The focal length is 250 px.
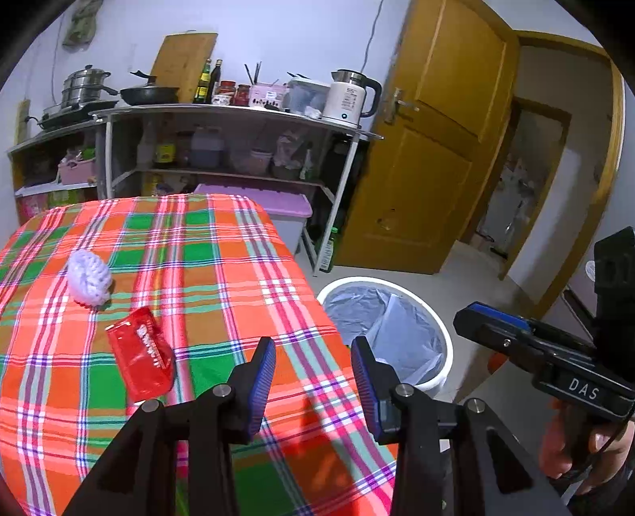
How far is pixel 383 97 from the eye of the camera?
94.6cm

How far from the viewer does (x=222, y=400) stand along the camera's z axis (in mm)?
67

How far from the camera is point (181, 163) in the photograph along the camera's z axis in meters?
1.052

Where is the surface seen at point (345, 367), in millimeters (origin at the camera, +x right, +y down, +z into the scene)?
(29, 109, 227)

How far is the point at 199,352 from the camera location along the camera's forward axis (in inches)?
7.79

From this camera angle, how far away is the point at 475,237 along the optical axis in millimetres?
2593

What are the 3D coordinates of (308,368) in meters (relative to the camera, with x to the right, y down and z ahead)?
(-0.009, 0.105, 0.217)

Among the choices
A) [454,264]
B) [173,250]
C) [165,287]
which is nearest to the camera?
[165,287]

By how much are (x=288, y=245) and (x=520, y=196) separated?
131.46 inches

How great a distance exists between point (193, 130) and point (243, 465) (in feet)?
4.225

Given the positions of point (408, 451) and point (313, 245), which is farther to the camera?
point (313, 245)

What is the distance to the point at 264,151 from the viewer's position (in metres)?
1.147

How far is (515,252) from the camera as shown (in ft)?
6.257

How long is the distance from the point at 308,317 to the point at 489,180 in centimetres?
292.1

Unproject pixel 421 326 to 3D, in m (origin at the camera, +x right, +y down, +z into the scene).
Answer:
(0.200, 0.127, 0.430)

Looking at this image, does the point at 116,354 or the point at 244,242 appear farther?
the point at 244,242

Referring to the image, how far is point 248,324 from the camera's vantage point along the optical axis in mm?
242

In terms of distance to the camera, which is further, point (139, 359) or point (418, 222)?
point (418, 222)

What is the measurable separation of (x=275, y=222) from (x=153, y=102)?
2.631 ft

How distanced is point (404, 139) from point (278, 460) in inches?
48.38

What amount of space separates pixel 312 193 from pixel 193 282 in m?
1.205

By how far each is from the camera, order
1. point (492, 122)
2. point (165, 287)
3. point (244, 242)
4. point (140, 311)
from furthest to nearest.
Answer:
point (492, 122) > point (244, 242) > point (165, 287) > point (140, 311)

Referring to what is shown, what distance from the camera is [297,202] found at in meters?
1.141
